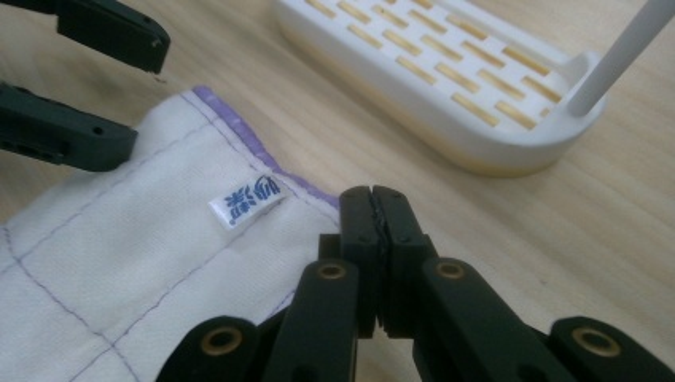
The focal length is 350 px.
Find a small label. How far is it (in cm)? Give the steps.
Position in the image: (245, 198)
Edge pixels: (219, 217), (274, 180)
Size in the image = √((274 − 219)² + (217 − 180)²) = 66 px
Real size ≈ 2.2 cm
Distance from the camera = focal length × real size / size in the image = 350 × 2.2 / 66 = 11.7 cm
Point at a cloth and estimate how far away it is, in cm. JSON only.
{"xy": [120, 263], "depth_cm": 12.9}
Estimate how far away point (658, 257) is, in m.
0.125
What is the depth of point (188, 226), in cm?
12.2
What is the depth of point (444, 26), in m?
0.162
